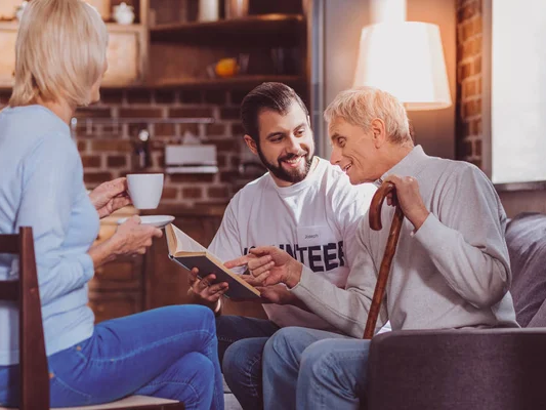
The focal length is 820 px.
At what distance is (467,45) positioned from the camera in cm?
359

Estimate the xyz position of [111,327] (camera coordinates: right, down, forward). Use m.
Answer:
(-0.30, 0.23, 1.55)

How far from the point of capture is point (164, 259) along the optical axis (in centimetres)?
459

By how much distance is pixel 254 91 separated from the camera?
260 centimetres

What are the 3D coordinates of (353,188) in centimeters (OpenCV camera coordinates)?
(24, -5, 245)

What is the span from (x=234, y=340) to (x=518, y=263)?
2.74ft

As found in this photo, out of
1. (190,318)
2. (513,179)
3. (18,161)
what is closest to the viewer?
(18,161)

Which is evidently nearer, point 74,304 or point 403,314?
point 74,304

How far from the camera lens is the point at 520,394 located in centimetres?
157

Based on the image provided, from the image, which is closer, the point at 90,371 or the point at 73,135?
the point at 90,371

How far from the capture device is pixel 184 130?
5066mm

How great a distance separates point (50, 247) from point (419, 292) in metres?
0.84

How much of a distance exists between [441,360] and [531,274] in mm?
709

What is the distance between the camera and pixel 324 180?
248 cm

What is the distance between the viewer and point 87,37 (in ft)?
4.92

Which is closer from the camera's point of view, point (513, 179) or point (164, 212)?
point (513, 179)

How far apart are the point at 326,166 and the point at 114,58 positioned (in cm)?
254

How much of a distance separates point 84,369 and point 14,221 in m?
0.29

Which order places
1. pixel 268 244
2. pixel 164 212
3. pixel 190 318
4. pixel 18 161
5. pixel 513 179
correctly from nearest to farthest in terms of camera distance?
pixel 18 161
pixel 190 318
pixel 268 244
pixel 513 179
pixel 164 212

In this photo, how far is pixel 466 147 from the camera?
3.61m

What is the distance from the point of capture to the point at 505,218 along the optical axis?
186cm

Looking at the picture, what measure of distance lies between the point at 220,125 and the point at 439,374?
365 centimetres

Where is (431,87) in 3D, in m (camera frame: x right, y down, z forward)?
(0.62, -0.46, 3.22)
